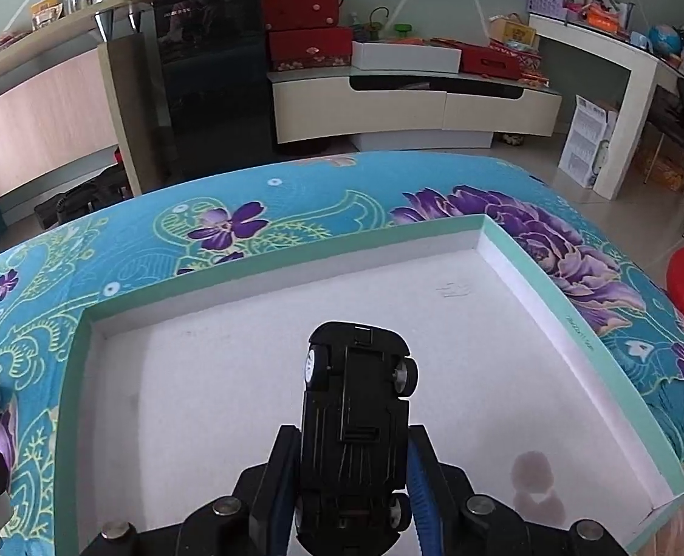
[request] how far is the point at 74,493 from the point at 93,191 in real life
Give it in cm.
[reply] 103.4 cm.
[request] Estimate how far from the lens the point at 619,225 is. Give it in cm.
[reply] 121.3 cm.
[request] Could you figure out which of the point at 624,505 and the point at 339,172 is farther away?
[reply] The point at 339,172.
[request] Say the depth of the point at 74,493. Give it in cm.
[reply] 12.6 cm.
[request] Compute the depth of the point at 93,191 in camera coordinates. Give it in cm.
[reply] 89.3 cm.
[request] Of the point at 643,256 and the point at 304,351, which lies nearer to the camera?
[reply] The point at 304,351.
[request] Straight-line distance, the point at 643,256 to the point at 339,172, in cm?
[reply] 135.7 cm.
